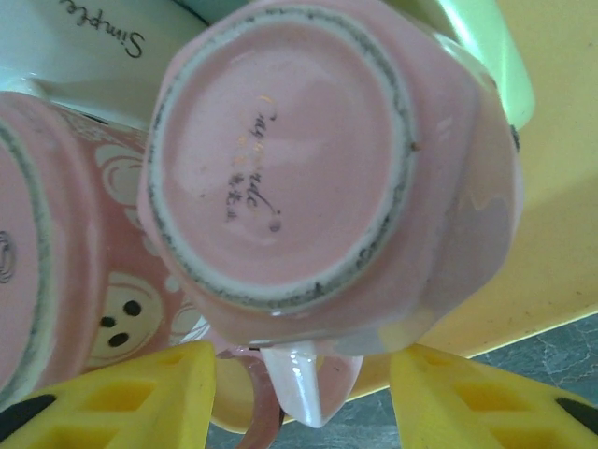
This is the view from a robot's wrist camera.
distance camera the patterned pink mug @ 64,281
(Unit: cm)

7.0 cm

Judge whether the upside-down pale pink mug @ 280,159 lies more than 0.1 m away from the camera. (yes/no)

no

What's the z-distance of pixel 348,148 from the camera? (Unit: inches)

2.1 in

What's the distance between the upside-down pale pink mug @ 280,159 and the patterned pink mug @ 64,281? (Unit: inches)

1.9 in

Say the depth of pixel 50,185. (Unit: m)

0.073 m

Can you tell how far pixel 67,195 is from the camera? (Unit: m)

0.073 m

